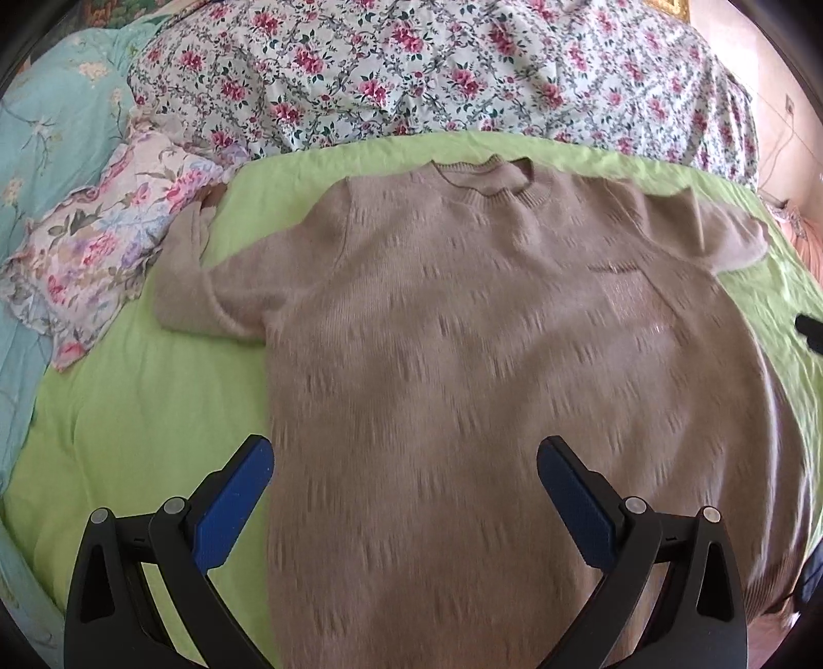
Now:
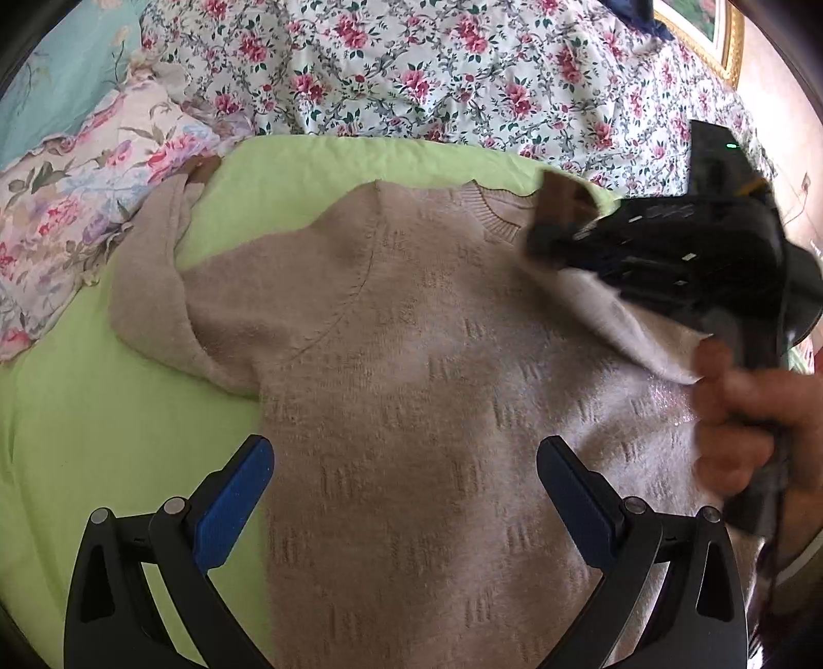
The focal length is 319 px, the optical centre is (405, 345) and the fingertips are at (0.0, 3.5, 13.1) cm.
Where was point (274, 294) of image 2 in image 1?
[277, 274]
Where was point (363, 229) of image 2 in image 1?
[339, 214]
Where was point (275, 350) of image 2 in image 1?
[278, 308]
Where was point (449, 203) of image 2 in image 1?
[410, 182]
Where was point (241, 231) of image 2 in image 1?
[249, 235]
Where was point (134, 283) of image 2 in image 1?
[171, 286]
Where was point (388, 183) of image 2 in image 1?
[356, 177]
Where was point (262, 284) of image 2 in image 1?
[268, 269]
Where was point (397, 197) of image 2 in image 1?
[364, 186]
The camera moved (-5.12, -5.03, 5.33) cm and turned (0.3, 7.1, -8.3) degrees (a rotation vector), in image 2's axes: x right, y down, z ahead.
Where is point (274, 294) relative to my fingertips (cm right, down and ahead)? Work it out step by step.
Same point in image 1: (277, 274)
Lens distortion: too large to triangulate
Estimated depth ≈ 22.0 cm
Right of the camera ≈ -9.7 cm
Down from the camera ≈ -3.8 cm
Offset = (right, down, depth) - fingertips = (-9.7, -3.8, 22.0) - (0.0, 3.5, 13.1) = (-9.7, -7.3, 8.9) cm
Between the fingers? no
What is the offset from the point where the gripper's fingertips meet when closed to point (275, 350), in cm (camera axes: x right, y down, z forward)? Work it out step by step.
Same point in image 1: (278, 308)
Lens distortion: too large to triangulate
Estimated depth ≈ 18.1 cm
Right of the camera ≈ -7.8 cm
Down from the camera ≈ 0.3 cm
Offset = (right, down, depth) - fingertips = (-7.8, 0.3, 18.1) - (0.0, 3.5, 13.1) = (-7.8, -3.2, 5.0) cm
Between the fingers? no
